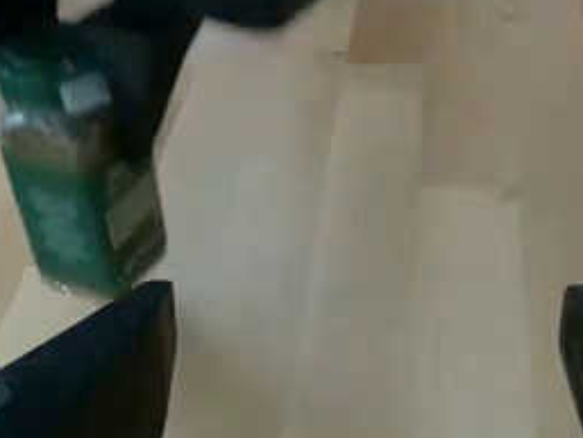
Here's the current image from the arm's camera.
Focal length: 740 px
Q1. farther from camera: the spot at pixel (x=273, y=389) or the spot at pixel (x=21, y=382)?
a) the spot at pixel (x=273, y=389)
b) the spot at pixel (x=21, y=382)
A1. a) the spot at pixel (x=273, y=389)

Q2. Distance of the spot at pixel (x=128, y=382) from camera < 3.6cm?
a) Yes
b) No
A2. b) No

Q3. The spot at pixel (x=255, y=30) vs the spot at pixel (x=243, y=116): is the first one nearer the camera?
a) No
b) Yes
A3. b) Yes

